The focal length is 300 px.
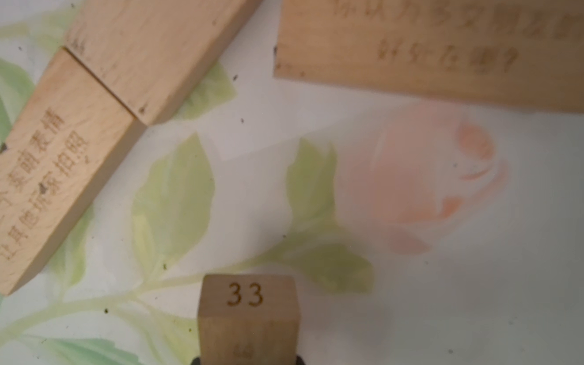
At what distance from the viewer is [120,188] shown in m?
0.095

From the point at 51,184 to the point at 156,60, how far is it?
46 millimetres

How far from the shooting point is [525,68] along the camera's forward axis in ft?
0.272

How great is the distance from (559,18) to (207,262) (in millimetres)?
113

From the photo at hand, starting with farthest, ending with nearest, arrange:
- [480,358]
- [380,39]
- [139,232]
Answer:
[480,358], [139,232], [380,39]

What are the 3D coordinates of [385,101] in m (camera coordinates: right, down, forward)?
(0.027, -0.022, 0.094)

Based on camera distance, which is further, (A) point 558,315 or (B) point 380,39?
(A) point 558,315

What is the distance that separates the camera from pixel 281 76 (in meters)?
0.078

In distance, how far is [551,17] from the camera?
81 mm

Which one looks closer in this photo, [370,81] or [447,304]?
[370,81]

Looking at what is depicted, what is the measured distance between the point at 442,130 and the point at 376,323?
0.066 metres

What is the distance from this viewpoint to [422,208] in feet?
0.340

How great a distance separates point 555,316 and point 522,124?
66mm

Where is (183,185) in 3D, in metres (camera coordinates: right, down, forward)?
(-0.037, 0.001, 0.096)

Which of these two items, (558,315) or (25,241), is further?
(558,315)

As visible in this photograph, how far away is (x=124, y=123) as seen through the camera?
0.075m

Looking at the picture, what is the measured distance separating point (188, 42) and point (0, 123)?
0.074m

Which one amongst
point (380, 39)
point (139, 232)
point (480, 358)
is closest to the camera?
point (380, 39)

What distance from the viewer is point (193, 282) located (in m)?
0.106

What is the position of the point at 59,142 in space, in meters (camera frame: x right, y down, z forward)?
(-0.065, -0.011, 0.074)

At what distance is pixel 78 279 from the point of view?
4.03 inches

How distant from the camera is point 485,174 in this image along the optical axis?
0.335ft
